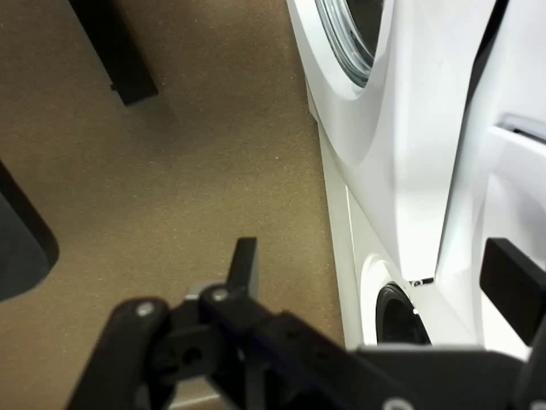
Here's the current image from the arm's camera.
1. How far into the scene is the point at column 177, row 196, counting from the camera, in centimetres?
About 92.4 cm.
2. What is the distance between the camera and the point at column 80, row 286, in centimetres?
I'd say 99.3 cm.
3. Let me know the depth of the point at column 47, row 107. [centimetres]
82.8 cm or so.
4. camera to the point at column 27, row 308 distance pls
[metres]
About 1.006 m from the camera.
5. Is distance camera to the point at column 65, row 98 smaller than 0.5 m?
No.
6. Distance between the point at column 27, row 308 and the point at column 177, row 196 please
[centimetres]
They're about 45.9 cm apart.
